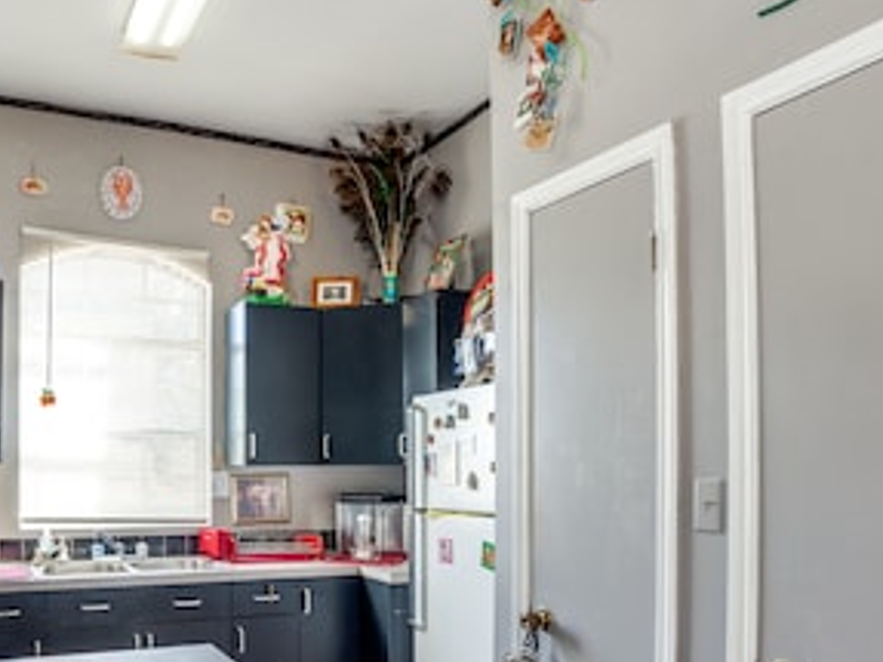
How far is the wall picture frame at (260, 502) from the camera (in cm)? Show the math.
Opposite edges: (230, 498), (291, 498)
Physical size ~ 31.5 cm
Size in the image = 291 - 230 = 61 px
Focal length ~ 840 px
Distance = focal length * physical size / size in the image = 840 * 31.5 / 61 = 433.8 cm
